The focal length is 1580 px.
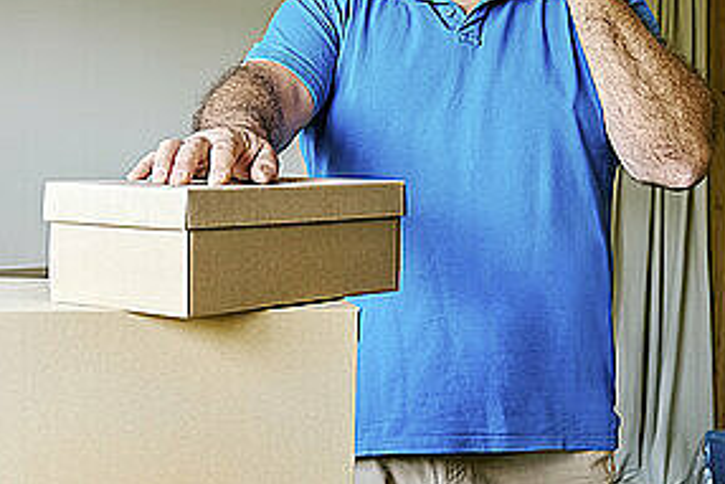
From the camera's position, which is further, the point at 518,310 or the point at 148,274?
the point at 518,310

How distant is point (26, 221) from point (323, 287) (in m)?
2.92

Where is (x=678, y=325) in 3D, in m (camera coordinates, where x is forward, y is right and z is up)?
(5.40, 1.08, -0.29)

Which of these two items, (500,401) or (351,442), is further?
(500,401)

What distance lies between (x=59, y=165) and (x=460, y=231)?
262cm

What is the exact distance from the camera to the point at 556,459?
1835mm

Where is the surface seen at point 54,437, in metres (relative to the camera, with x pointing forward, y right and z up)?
(1.32, -0.26, -0.16)

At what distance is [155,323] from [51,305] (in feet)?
0.29

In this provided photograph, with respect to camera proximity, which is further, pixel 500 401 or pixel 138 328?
pixel 500 401

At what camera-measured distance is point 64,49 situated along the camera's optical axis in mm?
4240

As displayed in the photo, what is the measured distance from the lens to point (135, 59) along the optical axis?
14.3 ft

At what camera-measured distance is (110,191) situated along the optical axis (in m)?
1.30

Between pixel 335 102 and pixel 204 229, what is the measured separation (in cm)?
62

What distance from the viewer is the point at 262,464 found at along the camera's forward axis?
1.38m

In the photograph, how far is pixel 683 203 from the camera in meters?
5.42

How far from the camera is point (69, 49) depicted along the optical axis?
4.25 meters

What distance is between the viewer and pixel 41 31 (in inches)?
165

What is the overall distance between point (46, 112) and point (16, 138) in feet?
0.35

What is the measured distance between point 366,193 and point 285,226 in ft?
0.43

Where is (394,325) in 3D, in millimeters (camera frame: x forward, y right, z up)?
(1817, 36, -96)

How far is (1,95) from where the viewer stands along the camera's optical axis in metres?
4.15
